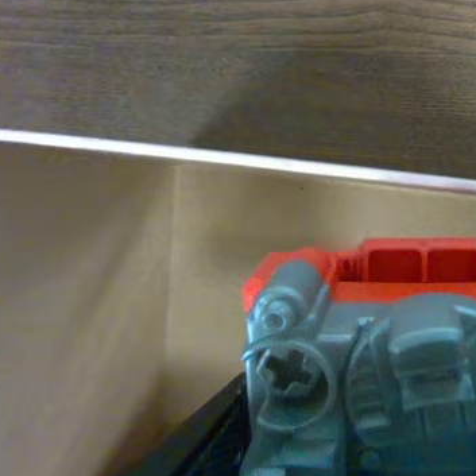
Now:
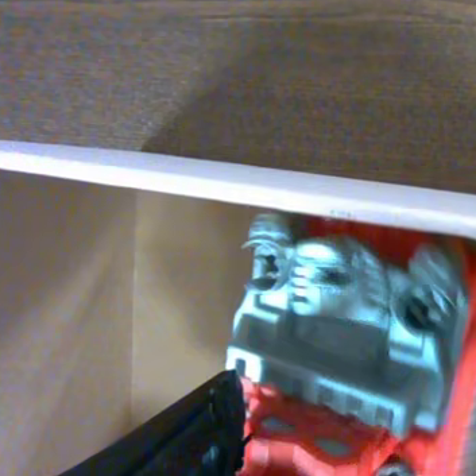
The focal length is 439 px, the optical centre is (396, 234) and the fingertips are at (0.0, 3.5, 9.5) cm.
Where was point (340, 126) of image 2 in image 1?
[361, 132]
